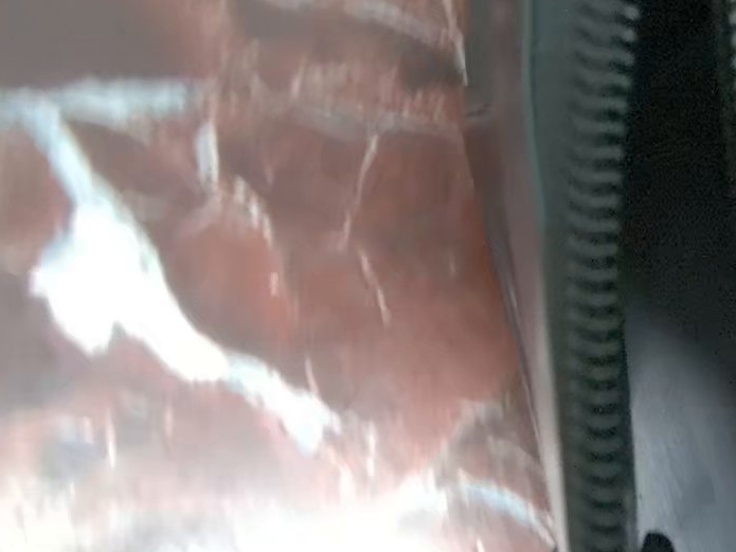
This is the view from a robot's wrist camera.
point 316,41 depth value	170 mm
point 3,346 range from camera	177 mm
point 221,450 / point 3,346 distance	46 mm
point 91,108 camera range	171 mm
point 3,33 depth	169 mm
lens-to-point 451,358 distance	180 mm
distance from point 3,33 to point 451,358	111 mm
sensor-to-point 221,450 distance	181 mm
